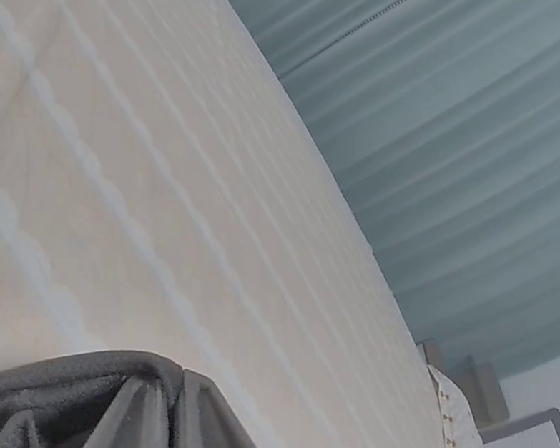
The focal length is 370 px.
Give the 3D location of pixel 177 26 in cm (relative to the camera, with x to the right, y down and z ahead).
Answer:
(-13.6, -28.5, 47.4)

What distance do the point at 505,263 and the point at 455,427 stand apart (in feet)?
2.199

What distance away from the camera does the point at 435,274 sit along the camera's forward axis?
1532 mm

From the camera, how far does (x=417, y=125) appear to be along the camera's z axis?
1.337m

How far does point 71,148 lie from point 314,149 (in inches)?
35.09

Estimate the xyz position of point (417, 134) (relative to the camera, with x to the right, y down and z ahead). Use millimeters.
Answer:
(510, -313, 1348)

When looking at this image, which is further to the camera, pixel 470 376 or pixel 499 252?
pixel 470 376

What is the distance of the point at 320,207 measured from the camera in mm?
749

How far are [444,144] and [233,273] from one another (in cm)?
126.5

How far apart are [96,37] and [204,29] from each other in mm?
388

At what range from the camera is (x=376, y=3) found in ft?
3.930

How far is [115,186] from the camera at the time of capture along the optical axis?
0.213 meters

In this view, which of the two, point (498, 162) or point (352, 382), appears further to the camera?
point (498, 162)

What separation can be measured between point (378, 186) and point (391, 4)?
0.654m

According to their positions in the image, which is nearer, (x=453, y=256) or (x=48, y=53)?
(x=48, y=53)

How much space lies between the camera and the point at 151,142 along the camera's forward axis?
273mm

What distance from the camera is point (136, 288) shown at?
0.197 m

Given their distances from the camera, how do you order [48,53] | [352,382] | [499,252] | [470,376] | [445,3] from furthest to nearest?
1. [470,376]
2. [499,252]
3. [445,3]
4. [352,382]
5. [48,53]

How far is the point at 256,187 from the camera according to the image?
1.490 feet

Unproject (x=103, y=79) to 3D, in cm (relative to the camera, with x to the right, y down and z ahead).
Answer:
(-13.0, -11.1, 24.5)

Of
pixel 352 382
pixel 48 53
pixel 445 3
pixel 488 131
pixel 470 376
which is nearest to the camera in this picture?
pixel 48 53

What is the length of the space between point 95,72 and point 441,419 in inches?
55.76

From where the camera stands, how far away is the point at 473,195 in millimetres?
1400
